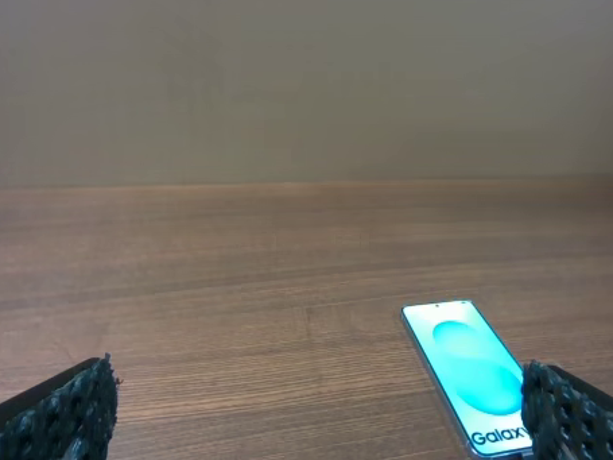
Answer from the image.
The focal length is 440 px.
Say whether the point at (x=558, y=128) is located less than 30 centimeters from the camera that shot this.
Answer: No.
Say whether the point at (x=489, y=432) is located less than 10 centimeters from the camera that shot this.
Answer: No.
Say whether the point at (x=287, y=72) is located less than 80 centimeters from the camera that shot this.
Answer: Yes.
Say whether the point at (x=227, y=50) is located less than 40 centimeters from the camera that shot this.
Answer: No.
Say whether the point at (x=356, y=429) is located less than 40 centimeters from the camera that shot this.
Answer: Yes.
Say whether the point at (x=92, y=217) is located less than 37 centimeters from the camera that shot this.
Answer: No.
